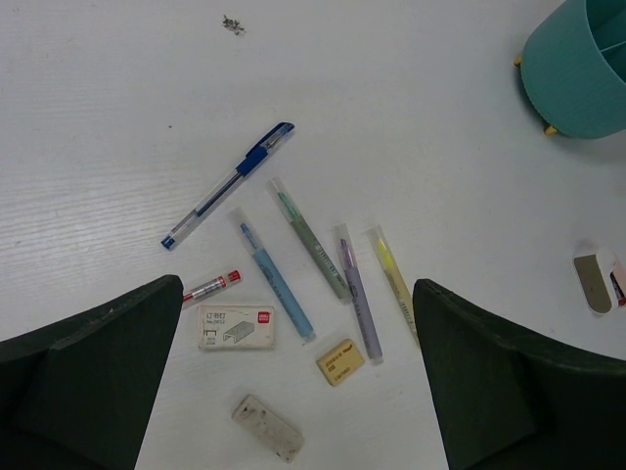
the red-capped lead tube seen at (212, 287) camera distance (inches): 11.3
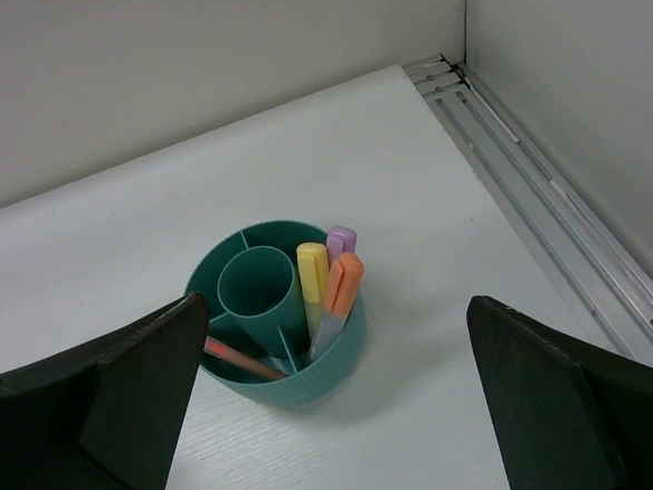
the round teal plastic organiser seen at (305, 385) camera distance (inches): 13.1
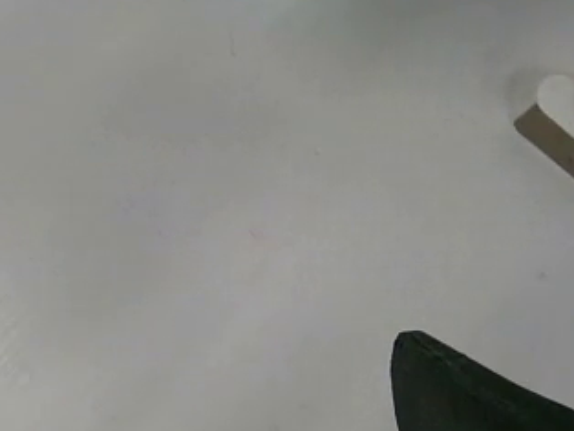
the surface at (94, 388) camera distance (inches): 12.6
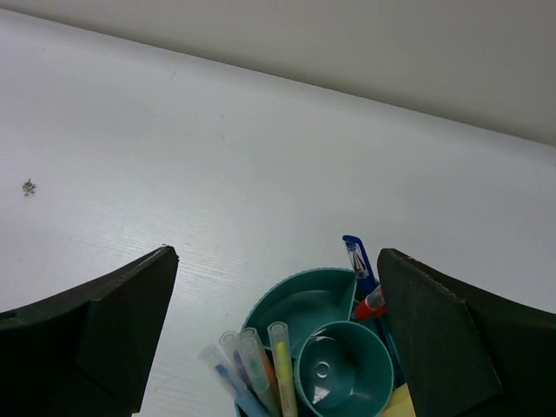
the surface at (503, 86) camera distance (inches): 15.9
